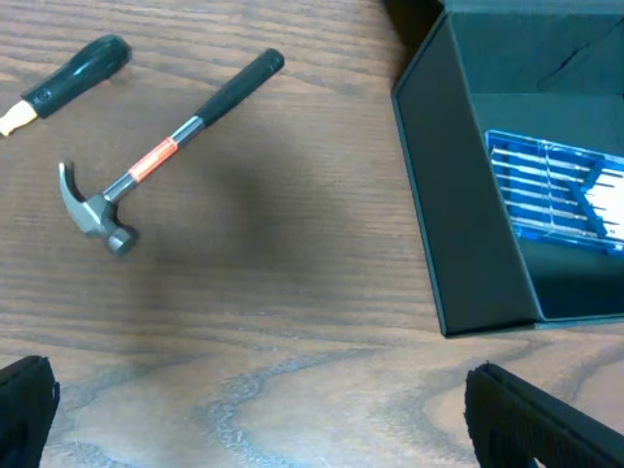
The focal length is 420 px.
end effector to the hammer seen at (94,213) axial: 15.6 cm
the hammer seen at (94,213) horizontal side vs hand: left
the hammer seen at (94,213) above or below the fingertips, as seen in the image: above
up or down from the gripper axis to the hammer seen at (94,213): down
